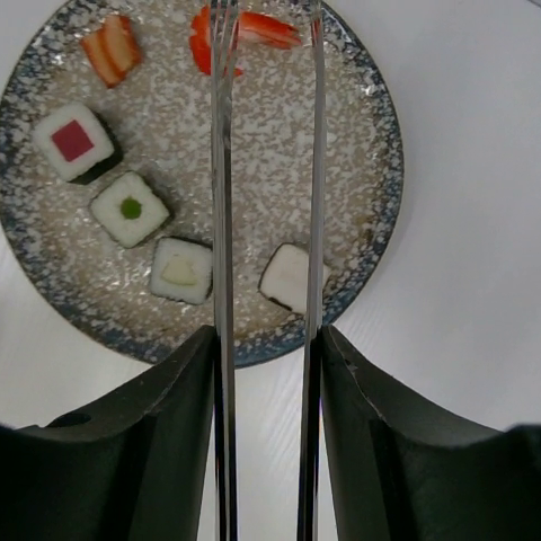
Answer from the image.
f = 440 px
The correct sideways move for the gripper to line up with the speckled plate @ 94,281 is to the left.
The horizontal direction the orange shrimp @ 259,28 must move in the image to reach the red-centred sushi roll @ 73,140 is left.
